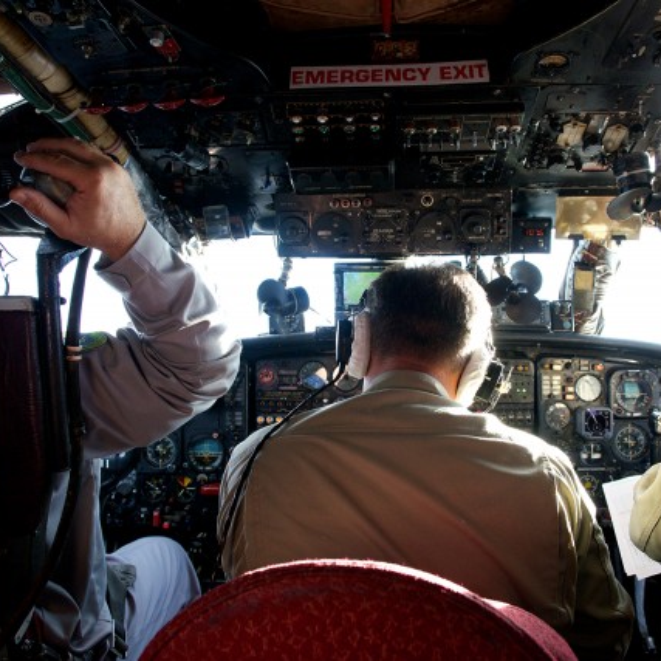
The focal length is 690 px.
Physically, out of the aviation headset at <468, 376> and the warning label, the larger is the warning label.
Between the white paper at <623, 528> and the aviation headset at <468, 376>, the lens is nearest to the aviation headset.
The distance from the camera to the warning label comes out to one hundred twenty-seven centimetres.
